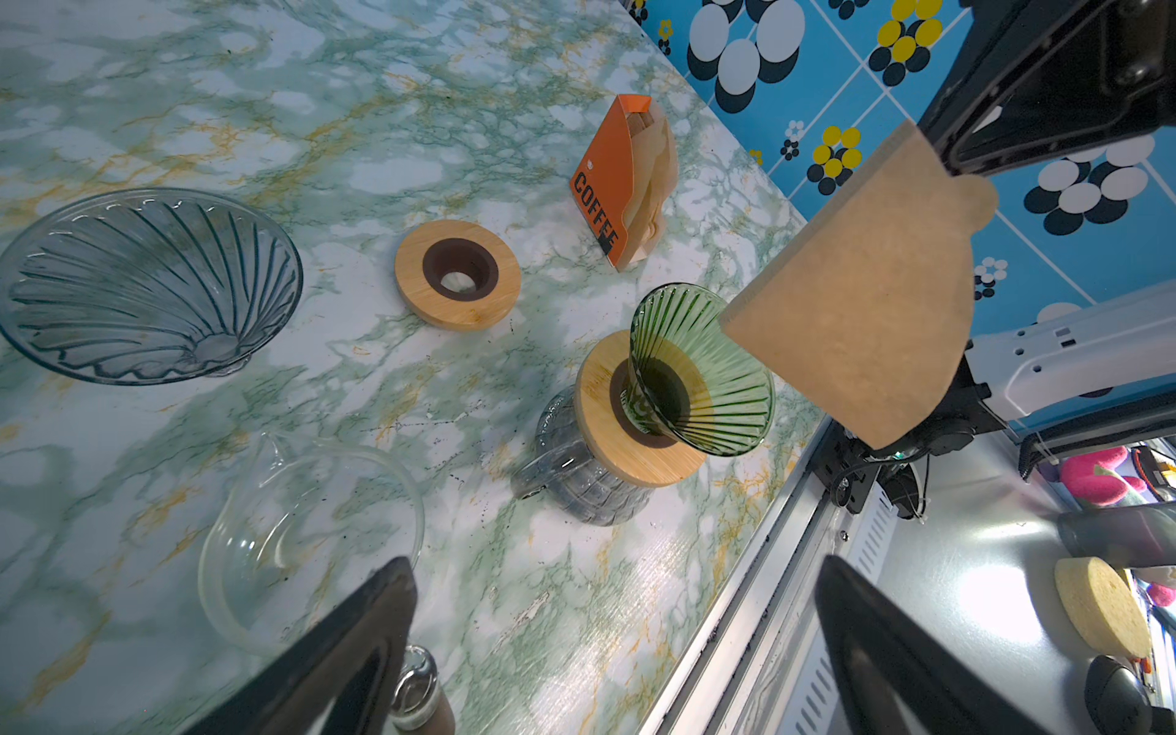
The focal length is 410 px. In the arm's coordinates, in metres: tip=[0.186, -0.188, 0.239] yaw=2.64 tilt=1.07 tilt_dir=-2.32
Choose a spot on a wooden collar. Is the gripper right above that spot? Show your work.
Wooden collar: at (456, 275)
Going straight down, the gripper lands at: (466, 602)
Gap right in the picture: about -0.051 m
Gap up in the picture: about 0.239 m
Picture right, in the arm's axes = (cos(yaw), sin(yaw)) = (cos(2.64), sin(2.64)) = (-0.877, 0.481)
Picture up, in the arm's axes = (-sin(yaw), cos(yaw)) = (-0.481, -0.877)
Move = gap right * picture right + gap up * picture up = -0.051 * (-0.877, 0.481) + 0.239 * (-0.481, -0.877) = (-0.070, -0.234) m
Goal = tip + move = (0.186, -0.188) + (-0.070, -0.234) = (0.116, -0.422) m
Length of the move = sqrt((-0.070)^2 + (-0.234)^2) = 0.244 m
Lined up (within 0.02 m)? 0.244 >= 0.02, so no
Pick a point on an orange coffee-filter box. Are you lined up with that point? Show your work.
Orange coffee-filter box: at (604, 185)
Going straight down, the gripper lands at: (466, 602)
Gap right in the picture: about 0.072 m
Gap up in the picture: about 0.354 m
Picture right, in the arm's axes = (cos(yaw), sin(yaw)) = (cos(2.64), sin(2.64)) = (-0.877, 0.481)
Picture up, in the arm's axes = (-sin(yaw), cos(yaw)) = (-0.481, -0.877)
Move = gap right * picture right + gap up * picture up = 0.072 * (-0.877, 0.481) + 0.354 * (-0.481, -0.877) = (-0.233, -0.276) m
Goal = tip + move = (0.186, -0.188) + (-0.233, -0.276) = (-0.047, -0.464) m
Length of the move = sqrt((-0.233)^2 + (-0.276)^2) = 0.361 m
Lined up (within 0.02 m)? 0.361 >= 0.02, so no
